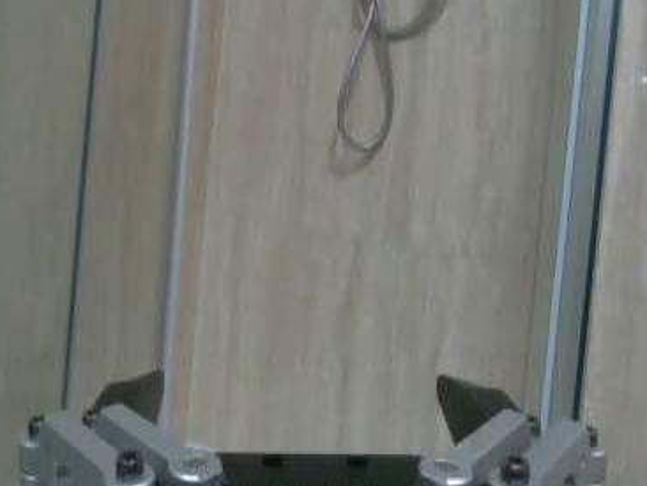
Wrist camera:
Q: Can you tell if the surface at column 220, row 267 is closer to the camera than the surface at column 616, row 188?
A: no
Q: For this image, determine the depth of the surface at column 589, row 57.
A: approx. 0.727 meters
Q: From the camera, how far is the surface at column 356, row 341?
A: approx. 1.220 meters
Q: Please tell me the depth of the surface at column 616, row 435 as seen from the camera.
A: approx. 1.061 meters
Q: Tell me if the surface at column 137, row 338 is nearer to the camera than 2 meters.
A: yes
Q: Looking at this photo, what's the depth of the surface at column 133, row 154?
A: approx. 1.100 meters
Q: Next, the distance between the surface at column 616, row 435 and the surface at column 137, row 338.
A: approx. 0.914 meters
